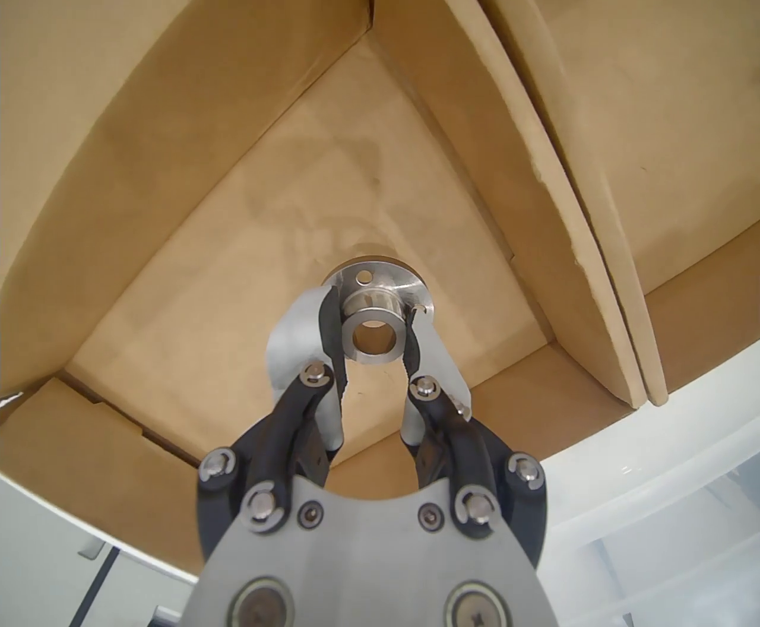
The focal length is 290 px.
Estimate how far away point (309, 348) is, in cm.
9.6
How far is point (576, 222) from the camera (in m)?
0.09
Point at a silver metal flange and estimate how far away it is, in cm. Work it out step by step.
Pixel: (378, 290)
Opposite edges: (367, 257), (397, 357)
Span in the image = sqrt((397 - 367)**2 + (357 - 257)**2) = 104 px
Physical span ~ 4.9 cm
Depth = focal length * physical span / span in the image = 290 * 4.9 / 104 = 13.7 cm
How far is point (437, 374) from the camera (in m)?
0.10
